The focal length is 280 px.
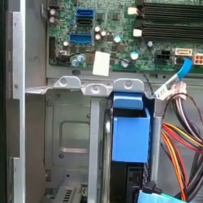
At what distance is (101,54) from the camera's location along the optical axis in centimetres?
25.1

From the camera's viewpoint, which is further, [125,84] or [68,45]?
[68,45]

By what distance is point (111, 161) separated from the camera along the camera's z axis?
0.548ft

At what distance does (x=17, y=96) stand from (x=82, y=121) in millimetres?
173

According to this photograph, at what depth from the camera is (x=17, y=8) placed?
149 millimetres

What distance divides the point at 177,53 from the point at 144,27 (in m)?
0.043

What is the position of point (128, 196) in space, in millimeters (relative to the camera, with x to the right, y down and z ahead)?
(16, 59, 168)

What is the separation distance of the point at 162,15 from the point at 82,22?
3.24 inches

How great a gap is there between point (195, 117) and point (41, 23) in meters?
0.192

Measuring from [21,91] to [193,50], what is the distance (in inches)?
8.08

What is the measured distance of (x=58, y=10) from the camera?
0.974ft

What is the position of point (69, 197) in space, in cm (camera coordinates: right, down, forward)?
(-3.3, 10.0, 28.6)

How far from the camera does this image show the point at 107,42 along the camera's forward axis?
29.8 centimetres

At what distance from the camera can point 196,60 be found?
0.290m

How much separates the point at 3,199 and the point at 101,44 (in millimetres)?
195

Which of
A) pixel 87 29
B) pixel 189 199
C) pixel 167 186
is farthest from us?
pixel 167 186

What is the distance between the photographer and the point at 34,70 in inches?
10.16

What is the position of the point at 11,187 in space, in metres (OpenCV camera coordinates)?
(-0.050, 0.048, 0.153)

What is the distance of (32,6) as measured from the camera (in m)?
0.245

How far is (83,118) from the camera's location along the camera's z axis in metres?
0.320

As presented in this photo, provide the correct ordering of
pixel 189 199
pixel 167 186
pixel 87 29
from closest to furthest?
pixel 189 199, pixel 87 29, pixel 167 186

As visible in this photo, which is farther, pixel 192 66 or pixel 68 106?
pixel 68 106

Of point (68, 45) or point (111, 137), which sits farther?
point (68, 45)
